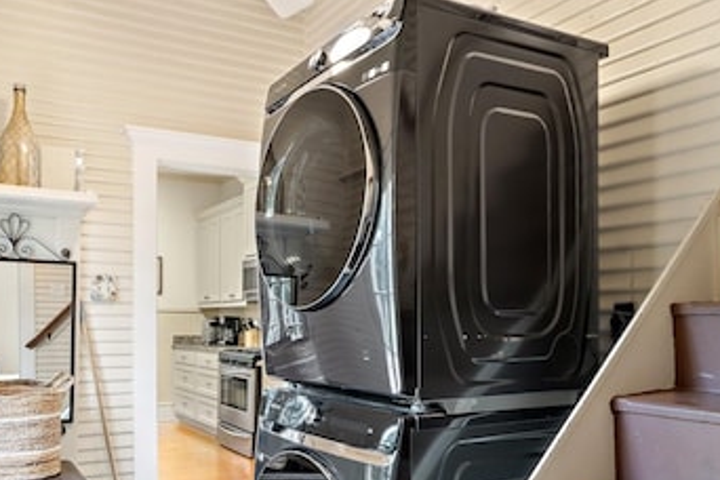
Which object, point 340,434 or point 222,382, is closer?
point 340,434

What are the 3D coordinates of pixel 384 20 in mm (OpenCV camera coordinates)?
(43, -540, 1652)

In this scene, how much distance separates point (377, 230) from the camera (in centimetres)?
156

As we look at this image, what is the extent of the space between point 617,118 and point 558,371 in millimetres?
938

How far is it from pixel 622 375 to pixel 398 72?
0.89 meters

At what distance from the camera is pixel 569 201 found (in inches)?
74.4

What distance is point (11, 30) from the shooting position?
9.35 ft

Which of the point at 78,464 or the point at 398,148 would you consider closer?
the point at 398,148

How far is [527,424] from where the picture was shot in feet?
5.57

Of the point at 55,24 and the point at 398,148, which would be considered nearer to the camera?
the point at 398,148

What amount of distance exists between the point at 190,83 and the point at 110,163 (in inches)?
26.0

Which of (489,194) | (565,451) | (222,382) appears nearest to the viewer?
(565,451)

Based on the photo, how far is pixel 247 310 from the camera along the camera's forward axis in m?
6.17

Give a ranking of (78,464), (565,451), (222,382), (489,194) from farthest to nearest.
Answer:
(222,382), (78,464), (489,194), (565,451)

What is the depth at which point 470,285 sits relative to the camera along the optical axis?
1.63 m

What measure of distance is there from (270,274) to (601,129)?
124 cm

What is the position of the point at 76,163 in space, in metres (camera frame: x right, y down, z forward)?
(-1.40, -0.39, 2.90)

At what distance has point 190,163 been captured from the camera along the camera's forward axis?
10.9ft

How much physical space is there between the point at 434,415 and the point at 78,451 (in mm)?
2154

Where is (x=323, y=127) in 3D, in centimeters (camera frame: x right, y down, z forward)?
(-12, -32, 184)

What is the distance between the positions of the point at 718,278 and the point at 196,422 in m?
5.27

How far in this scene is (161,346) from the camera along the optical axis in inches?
267

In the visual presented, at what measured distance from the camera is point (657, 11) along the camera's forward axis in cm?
218
